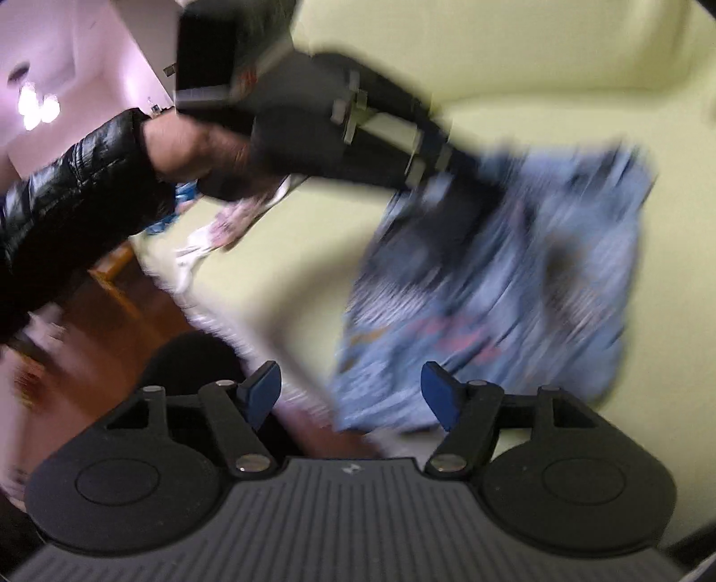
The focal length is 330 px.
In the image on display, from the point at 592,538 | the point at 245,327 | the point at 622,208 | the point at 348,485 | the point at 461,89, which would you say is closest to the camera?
the point at 592,538

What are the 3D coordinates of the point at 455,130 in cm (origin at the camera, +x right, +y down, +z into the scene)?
(15.8, -26.3, 47.2)

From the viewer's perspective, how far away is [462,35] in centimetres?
42.5

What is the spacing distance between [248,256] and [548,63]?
56.7 centimetres

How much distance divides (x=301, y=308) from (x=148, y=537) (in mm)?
303

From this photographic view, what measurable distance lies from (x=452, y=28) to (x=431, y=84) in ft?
0.452

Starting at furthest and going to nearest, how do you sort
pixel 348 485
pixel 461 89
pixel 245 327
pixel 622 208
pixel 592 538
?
pixel 461 89
pixel 245 327
pixel 622 208
pixel 348 485
pixel 592 538

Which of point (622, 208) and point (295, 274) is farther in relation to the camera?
point (295, 274)

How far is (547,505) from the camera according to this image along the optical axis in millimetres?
42

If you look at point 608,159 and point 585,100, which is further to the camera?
point 585,100

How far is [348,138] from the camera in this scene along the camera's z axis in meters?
0.134

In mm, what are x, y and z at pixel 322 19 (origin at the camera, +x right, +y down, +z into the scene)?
(-76, -626, 568)

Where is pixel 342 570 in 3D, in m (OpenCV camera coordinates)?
(-0.002, 0.037, 0.034)

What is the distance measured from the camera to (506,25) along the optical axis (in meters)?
0.357

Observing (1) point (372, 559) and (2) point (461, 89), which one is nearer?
(1) point (372, 559)

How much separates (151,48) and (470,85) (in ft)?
8.731

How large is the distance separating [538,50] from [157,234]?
1.355 m

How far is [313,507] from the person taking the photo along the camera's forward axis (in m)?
0.046

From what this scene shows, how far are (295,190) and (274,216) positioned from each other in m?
0.076

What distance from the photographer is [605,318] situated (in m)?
0.163

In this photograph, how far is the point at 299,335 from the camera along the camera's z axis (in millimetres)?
310

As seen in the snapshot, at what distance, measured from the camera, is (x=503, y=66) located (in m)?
0.423

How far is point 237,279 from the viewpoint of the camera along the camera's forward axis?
457 millimetres
